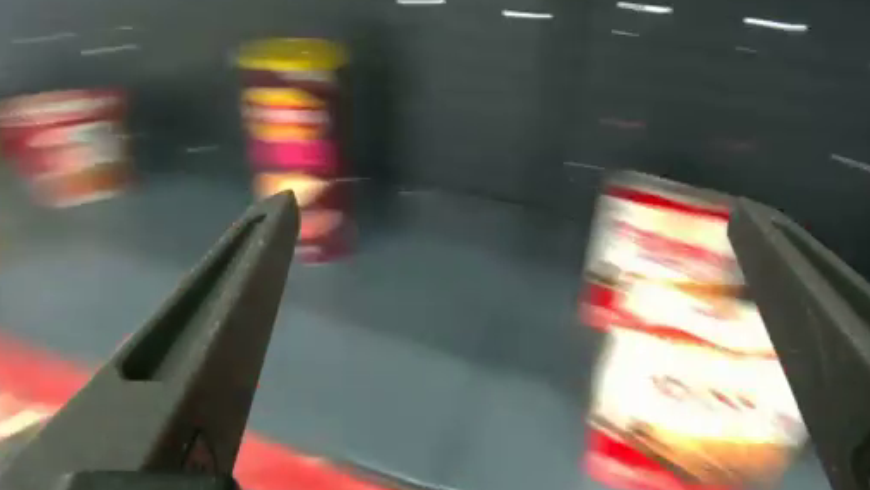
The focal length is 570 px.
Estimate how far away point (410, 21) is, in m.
0.54
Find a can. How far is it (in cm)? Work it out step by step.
Location: (61, 126)
Edge pixels: (58, 92), (64, 206)
Span in pixels = sqrt((64 - 58)^2 + (206 - 92)^2) = 114 px
Physical span: about 12.7 cm
Depth = focal length * physical span / span in pixels = 570 * 12.7 / 114 = 63.5 cm
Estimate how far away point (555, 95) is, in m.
0.53
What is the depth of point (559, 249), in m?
0.59
